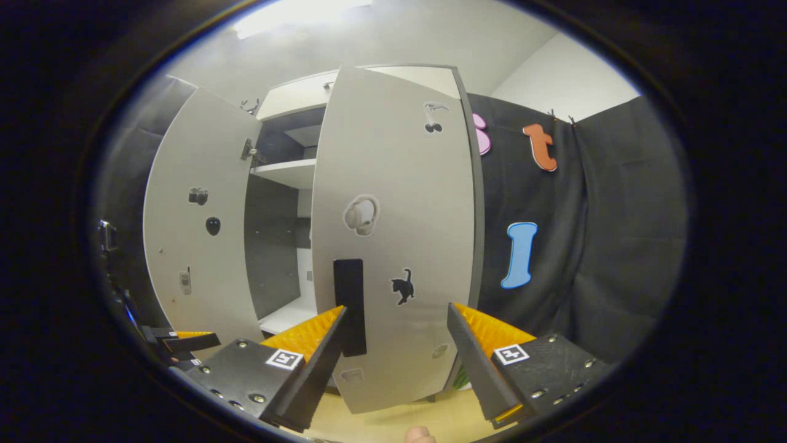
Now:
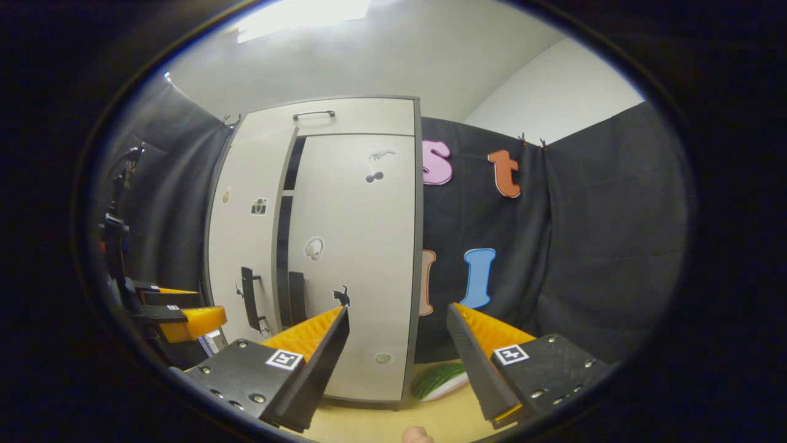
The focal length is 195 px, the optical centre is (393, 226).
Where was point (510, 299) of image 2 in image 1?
[550, 279]
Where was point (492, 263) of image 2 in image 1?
[534, 238]
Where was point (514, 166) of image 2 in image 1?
[548, 140]
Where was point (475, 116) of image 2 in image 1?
[499, 92]
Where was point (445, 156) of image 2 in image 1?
[481, 128]
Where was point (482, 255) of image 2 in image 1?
[524, 229]
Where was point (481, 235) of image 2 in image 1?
[523, 208]
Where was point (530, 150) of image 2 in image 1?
[561, 126]
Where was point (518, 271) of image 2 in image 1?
[558, 248]
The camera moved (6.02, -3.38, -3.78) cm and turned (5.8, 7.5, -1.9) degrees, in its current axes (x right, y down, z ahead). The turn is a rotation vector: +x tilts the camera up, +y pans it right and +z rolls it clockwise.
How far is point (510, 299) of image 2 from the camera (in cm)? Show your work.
Match in image 1: (550, 279)
Lens distortion: too large to triangulate
Depth by eye: about 73.8 cm
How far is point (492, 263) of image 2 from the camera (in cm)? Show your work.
Match in image 1: (534, 238)
Lens distortion: too large to triangulate
Depth by eye: about 76.0 cm
